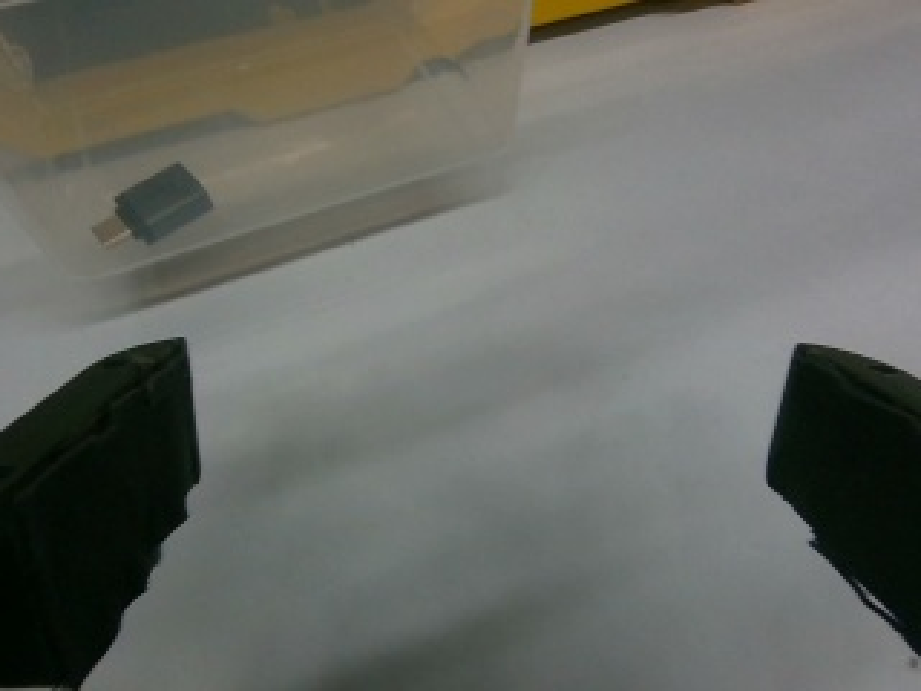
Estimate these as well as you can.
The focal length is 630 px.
Q1. I'm about to grab the small usb adapter at x=165, y=202. How wide is it, in inches? Answer in JSON.
A1. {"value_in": 0.5}

Q2. How long is the small usb adapter at x=165, y=202 please, in inches? Answer in JSON.
A2. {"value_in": 1.0}

